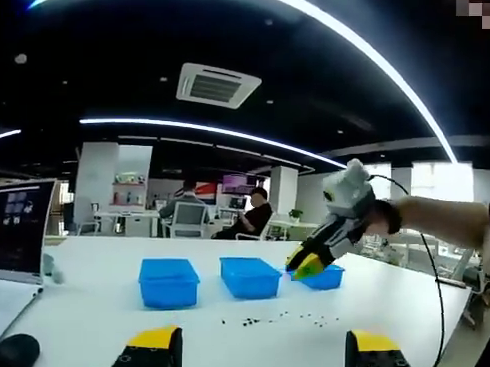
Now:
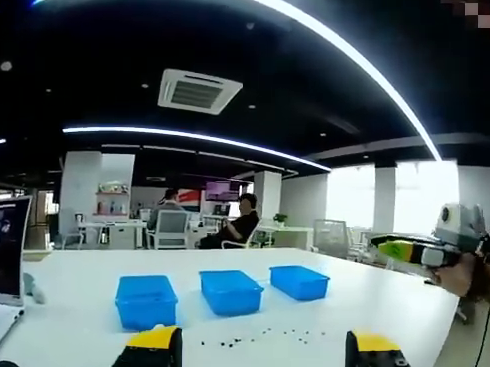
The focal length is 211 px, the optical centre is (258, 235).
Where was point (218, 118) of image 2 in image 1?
[236, 112]
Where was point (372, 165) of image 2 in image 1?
[388, 164]
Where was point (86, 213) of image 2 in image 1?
[102, 203]
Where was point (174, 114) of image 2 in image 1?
[192, 107]
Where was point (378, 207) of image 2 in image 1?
hidden
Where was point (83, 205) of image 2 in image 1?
[99, 195]
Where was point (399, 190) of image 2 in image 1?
[415, 191]
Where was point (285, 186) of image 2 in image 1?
[301, 182]
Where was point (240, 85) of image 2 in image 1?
[259, 80]
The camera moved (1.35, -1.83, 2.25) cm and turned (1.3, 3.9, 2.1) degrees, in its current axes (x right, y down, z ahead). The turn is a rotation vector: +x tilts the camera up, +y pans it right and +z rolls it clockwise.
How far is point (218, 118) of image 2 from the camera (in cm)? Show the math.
Same point in image 1: (236, 112)
Lens distortion: too large to triangulate
Depth ~ 300.5 cm
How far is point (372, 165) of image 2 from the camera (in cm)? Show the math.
Same point in image 1: (388, 164)
Lens distortion: too large to triangulate
Depth ~ 426.1 cm
